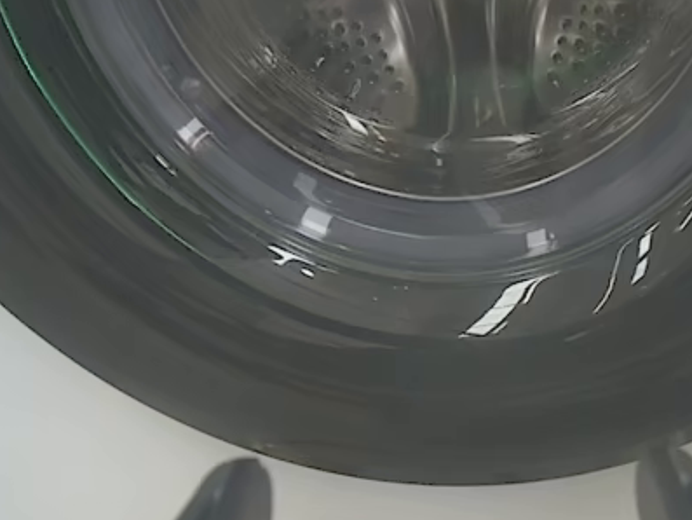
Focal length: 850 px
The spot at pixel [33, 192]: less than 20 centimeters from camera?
No.

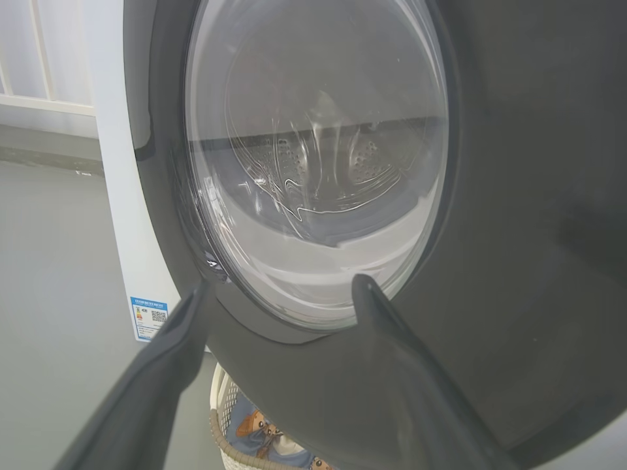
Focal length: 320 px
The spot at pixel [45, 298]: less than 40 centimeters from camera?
No.

